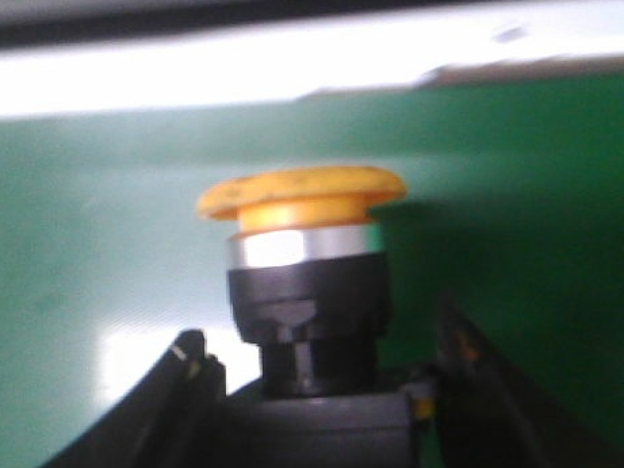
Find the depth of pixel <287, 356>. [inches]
4 in
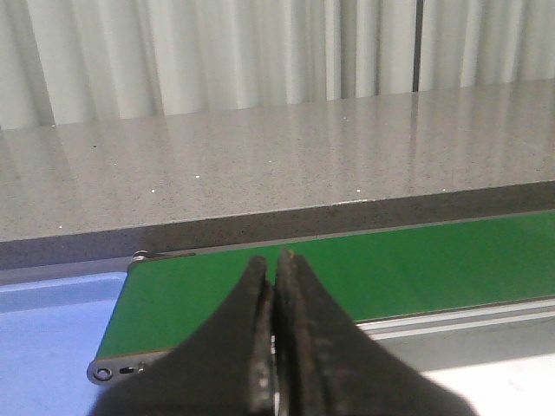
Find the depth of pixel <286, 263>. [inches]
4 in
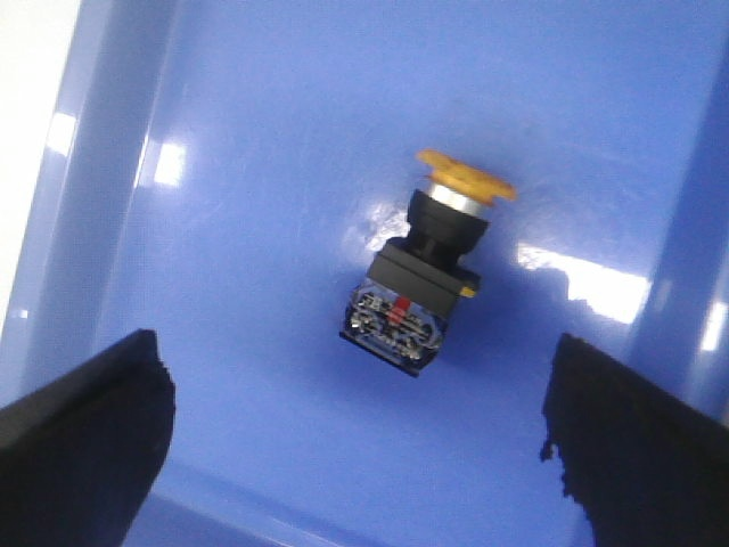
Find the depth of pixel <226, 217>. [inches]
9 in
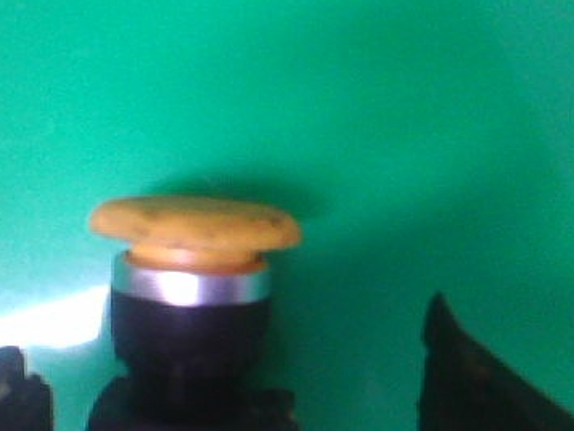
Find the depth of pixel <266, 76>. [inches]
6 in
